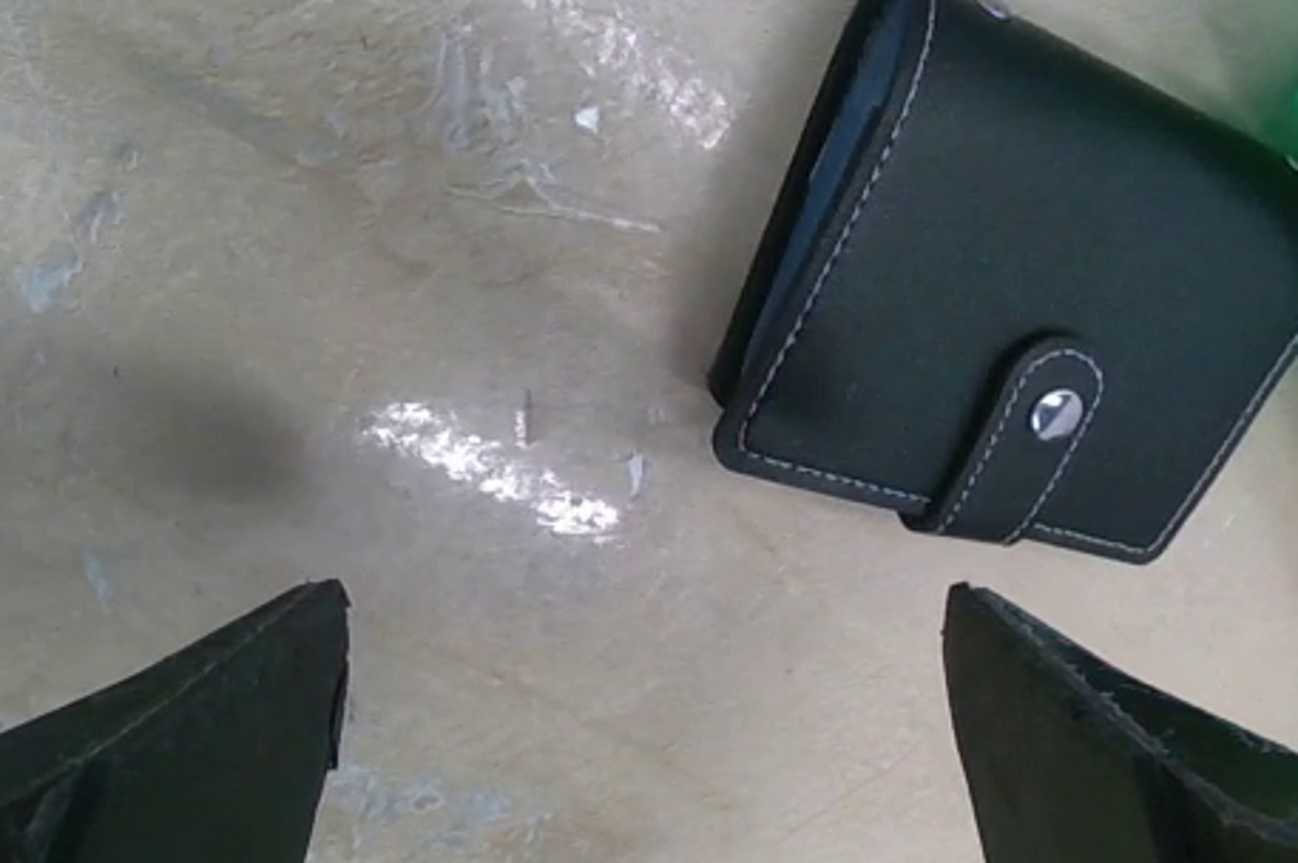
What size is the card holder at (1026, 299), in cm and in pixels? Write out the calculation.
True size ≈ 7.9 cm
Edges: (906, 524), (1130, 77)
Apparent size = sqrt((1130 - 906)^2 + (524 - 77)^2) = 500 px
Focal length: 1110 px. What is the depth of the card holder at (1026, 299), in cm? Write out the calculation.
Distance from the camera = focal length * true size / apparent size = 1110 * 7.9 / 500 = 17.5 cm
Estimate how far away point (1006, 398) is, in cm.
17.7
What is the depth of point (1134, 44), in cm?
18.4
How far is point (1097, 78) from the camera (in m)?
0.165
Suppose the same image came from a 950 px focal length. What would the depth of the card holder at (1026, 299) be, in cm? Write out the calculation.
Distance from the camera = focal length * true size / apparent size = 950 * 7.9 / 500 = 15.0 cm
